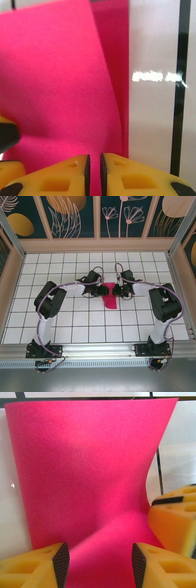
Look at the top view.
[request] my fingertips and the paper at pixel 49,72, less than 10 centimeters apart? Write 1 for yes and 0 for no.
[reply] 1
